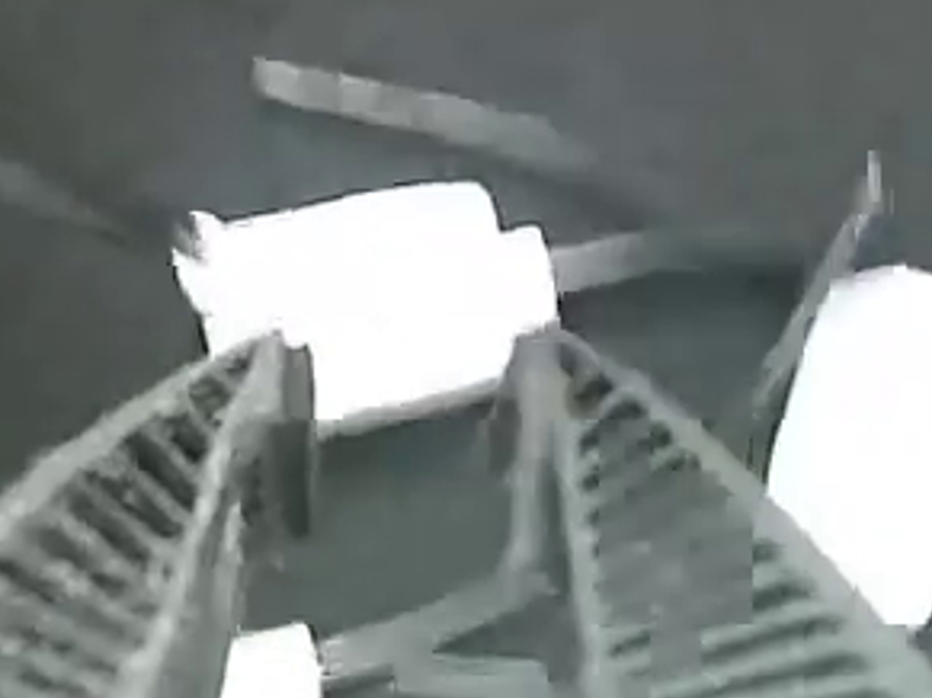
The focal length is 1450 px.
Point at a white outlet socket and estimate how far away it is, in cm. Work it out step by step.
Location: (369, 299)
Edge pixels: (354, 195), (383, 417)
Span in the image = sqrt((383 - 354)**2 + (417 - 195)**2) = 224 px
Actual span ~ 3.7 cm
Depth = focal length * actual span / span in the image = 1450 * 3.7 / 224 = 24.0 cm
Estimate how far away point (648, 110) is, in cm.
26.0
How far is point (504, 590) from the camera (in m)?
0.231
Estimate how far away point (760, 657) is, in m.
0.088
